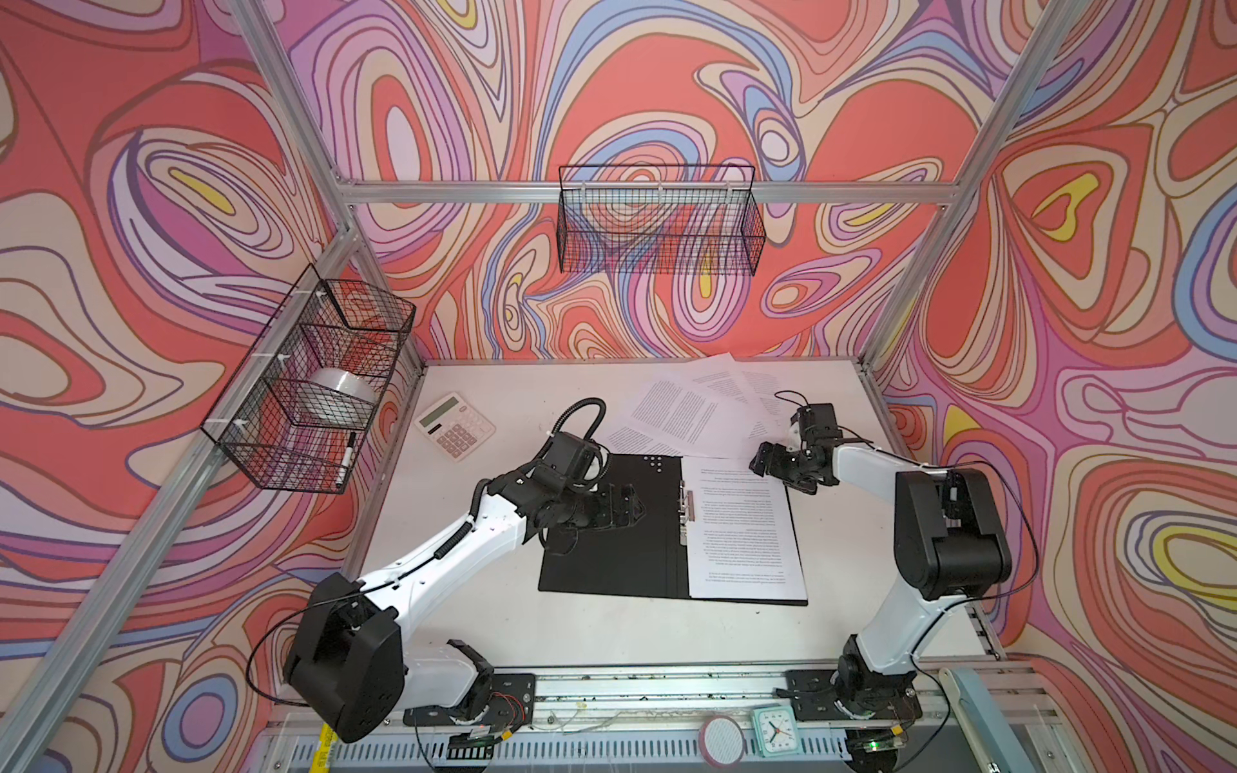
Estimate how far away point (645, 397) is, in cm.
115.9
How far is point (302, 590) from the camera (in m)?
0.819
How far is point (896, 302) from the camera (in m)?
1.131
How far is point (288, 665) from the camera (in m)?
0.433
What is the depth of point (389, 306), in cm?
87.7
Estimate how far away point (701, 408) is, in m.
1.142
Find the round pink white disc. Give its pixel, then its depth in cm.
(723, 741), 67.9 cm
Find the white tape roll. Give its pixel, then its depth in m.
(341, 386), 0.750 m
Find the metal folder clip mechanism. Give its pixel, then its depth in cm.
(687, 496), 96.8 cm
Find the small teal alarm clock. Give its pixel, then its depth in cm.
(776, 730), 70.5 cm
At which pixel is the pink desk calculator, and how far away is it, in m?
(452, 422), 1.079 m
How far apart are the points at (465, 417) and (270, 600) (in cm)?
48.3
